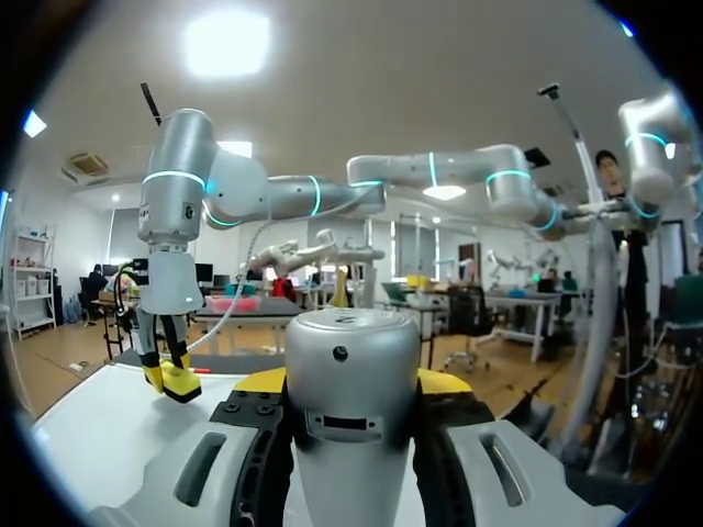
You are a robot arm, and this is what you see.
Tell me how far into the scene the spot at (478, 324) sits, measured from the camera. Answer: Somewhere near 2.17 m.
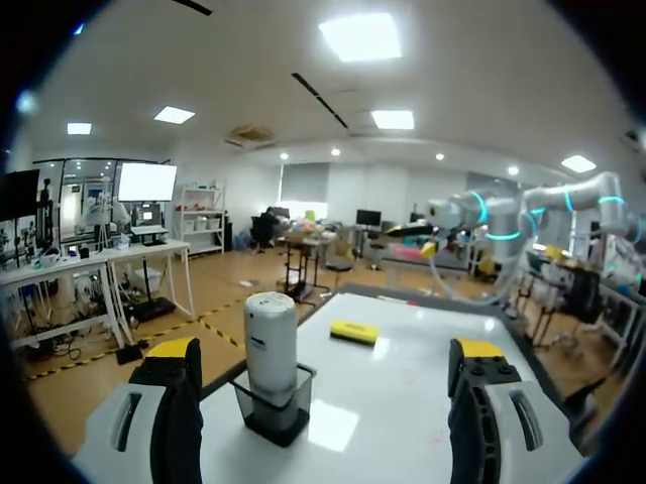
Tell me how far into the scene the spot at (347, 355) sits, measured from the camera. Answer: Somewhere near 0.40 m.
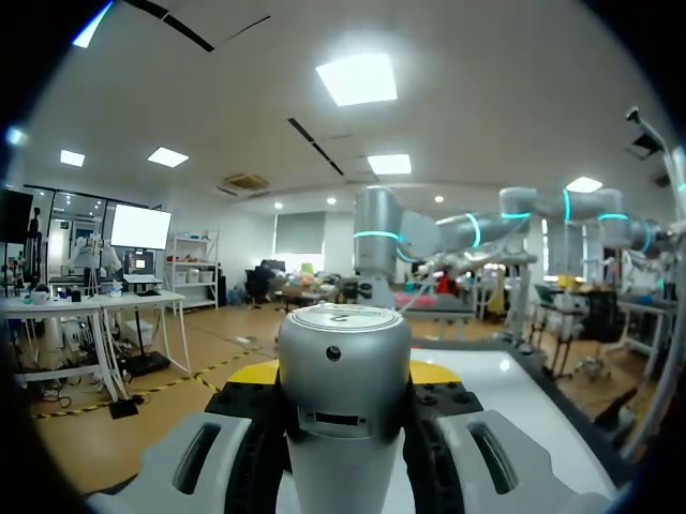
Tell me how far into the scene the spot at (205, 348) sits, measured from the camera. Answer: Somewhere near 2.15 m.
